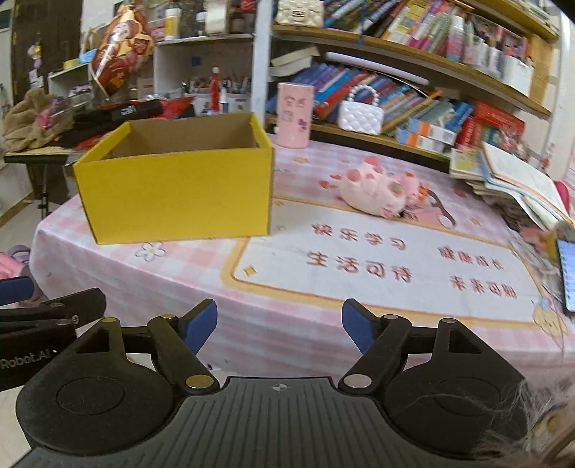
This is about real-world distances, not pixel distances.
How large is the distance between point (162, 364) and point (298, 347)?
0.766 ft

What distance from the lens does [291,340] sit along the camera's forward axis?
0.891ft

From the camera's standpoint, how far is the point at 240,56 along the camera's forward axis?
34.94 inches

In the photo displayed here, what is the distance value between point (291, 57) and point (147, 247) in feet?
2.206

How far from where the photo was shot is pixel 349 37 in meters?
0.555

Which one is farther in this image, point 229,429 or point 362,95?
point 362,95

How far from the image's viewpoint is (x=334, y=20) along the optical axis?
564 mm

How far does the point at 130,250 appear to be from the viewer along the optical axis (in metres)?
0.310

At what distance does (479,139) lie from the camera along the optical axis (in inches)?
27.49

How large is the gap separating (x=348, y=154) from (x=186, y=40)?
664 mm

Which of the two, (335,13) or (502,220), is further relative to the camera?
(335,13)

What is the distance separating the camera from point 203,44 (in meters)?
0.882

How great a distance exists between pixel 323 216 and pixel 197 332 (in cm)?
32.5

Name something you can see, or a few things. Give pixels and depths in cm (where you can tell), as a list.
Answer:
- printed mat [395, 266]: 32.6 cm
- phone [568, 274]
- pink cylinder container [294, 115]: 60.5 cm
- white quilted handbag [361, 115]: 68.1 cm

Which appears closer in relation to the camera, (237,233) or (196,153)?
(196,153)

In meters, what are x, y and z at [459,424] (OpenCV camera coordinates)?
(0.038, 0.038, 0.036)

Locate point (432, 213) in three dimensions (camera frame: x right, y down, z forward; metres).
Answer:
(0.296, -0.049, 0.454)

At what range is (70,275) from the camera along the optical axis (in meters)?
0.360
